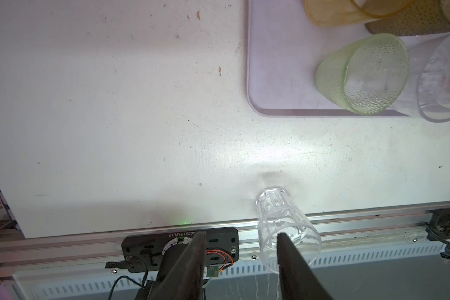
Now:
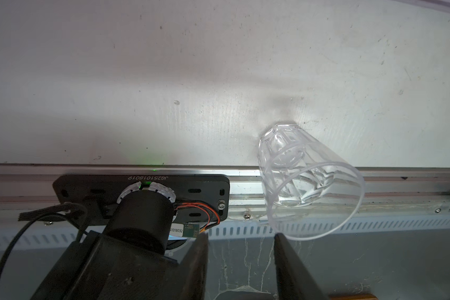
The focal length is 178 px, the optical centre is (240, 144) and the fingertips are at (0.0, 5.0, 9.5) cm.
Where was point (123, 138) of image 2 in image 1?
[166, 209]
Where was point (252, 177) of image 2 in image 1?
[253, 226]
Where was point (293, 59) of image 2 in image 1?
[270, 151]
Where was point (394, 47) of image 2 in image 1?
[336, 135]
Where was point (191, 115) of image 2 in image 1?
[209, 190]
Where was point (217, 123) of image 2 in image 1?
[226, 193]
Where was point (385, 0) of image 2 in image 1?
[321, 114]
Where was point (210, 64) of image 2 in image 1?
[218, 159]
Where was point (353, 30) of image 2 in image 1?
[306, 131]
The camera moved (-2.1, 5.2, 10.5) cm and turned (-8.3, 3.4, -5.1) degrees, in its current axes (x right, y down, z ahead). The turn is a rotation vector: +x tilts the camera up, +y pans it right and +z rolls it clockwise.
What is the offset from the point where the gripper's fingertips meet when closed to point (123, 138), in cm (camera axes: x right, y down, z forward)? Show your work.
In image 1: (166, 209)
Lens distortion: small, but non-square pixels can throw off triangulation
Depth by eye ~ 19.2 cm
Right of the camera = (x - centre x) * depth / focal length = (123 - 240) * 19.2 / 178 = -12.6 cm
Down from the camera = (y - centre y) * depth / focal length = (138 - 144) * 19.2 / 178 = -0.6 cm
From the fingertips = (right, down, depth) - fingertips = (-12.6, -0.6, 19.2) - (0.0, 5.0, 9.5) = (-12.6, -5.6, 9.7) cm
Between the fingers? no
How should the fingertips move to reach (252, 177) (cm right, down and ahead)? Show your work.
In image 1: (253, 226)
Lens distortion: small, but non-square pixels can throw off triangulation
Depth by eye ~ 23.7 cm
Right of the camera ~ 1.6 cm
Down from the camera ~ 4.2 cm
From the fingertips = (right, down, depth) - fingertips = (1.6, 4.2, 23.7) - (0.0, 5.0, 9.5) = (1.6, -0.8, 14.2) cm
Between the fingers? no
